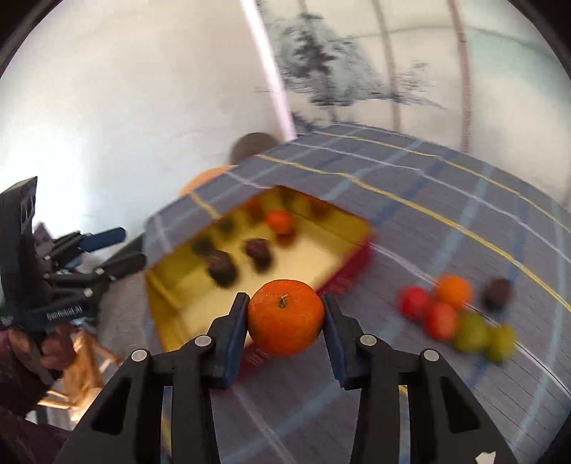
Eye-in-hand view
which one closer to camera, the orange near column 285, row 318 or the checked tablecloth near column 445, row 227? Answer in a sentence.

Of the orange near column 285, row 318 and the checked tablecloth near column 445, row 227, the lower depth value goes to the orange.

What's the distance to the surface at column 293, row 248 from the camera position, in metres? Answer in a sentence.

The depth of the surface at column 293, row 248 is 0.28 metres.

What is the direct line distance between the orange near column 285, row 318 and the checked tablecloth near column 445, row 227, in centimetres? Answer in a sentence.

The estimated distance from the checked tablecloth near column 445, row 227 to the orange near column 285, row 318 is 27 centimetres.

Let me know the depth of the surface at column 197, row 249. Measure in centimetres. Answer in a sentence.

Measured from the camera, the surface at column 197, row 249 is 29 centimetres away.

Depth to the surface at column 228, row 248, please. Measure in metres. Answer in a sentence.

The estimated depth of the surface at column 228, row 248 from the camera is 0.31 metres.

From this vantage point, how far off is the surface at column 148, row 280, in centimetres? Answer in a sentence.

The estimated depth of the surface at column 148, row 280 from the camera is 24 centimetres.

